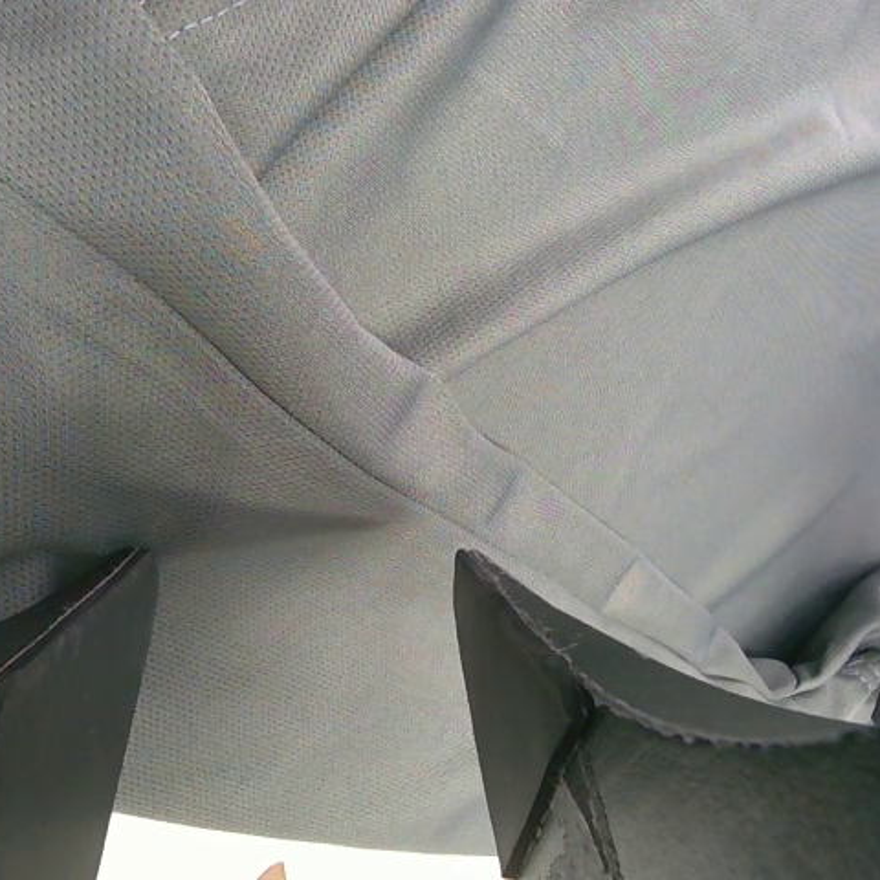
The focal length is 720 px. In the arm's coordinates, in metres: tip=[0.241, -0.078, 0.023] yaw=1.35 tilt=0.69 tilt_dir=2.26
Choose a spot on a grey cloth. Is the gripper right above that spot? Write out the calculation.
Grey cloth: pixel (305, 301)
Spot straight below the gripper: (269, 533)
Offset right in the picture ≈ 0.008 m
Offset up in the picture ≈ 0.053 m
Picture right, in the arm's axes = (cos(yaw), sin(yaw)) = (cos(1.35), sin(1.35)) = (0.219, 0.976)
Picture up, in the arm's axes = (-sin(yaw), cos(yaw)) = (-0.976, 0.219)
Move = offset right × picture right + offset up × picture up = 0.008 × (0.219, 0.976) + 0.053 × (-0.976, 0.219) = (-0.050, 0.019) m
New position = tip + move = (0.241, -0.078) + (-0.050, 0.019) = (0.191, -0.059) m
Length of the move = √((-0.050)² + 0.019²) = 0.053 m
Lined up (within 0.02 m)? 0.053 ≥ 0.02, so no
